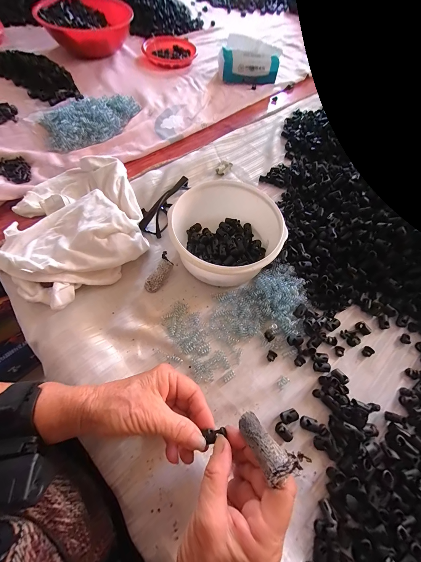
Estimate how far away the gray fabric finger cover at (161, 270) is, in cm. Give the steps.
Edge pixels: (167, 252), (145, 289)
Physical size: about 6.5 cm
Size in the image = sqrt((167 - 145)^2 + (289 - 252)^2) = 43 px
Focal length: about 220 px
Distance = focal length * physical size / size in the image = 220 * 6.5 / 43 = 33.3 cm
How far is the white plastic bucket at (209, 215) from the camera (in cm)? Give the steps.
Edge pixels: (169, 233), (288, 233)
Physical size: about 18.2 cm
Size in the image = 288 - 169 = 119 px
Distance = focal length * physical size / size in the image = 220 * 18.2 / 119 = 33.6 cm
